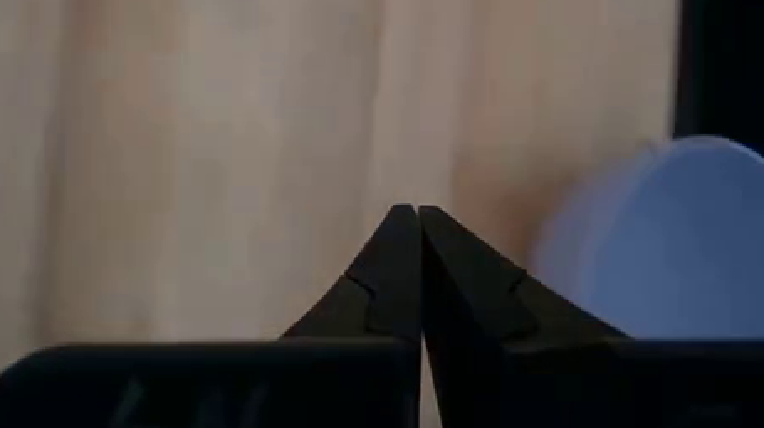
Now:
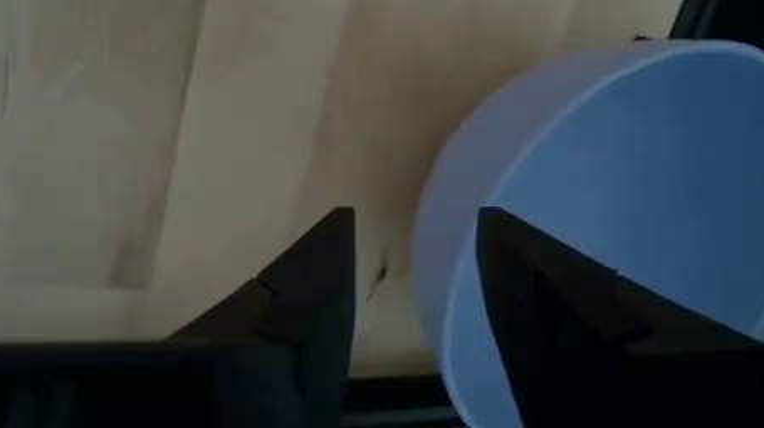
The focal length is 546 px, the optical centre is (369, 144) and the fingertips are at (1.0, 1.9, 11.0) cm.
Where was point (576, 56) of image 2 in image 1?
[608, 164]
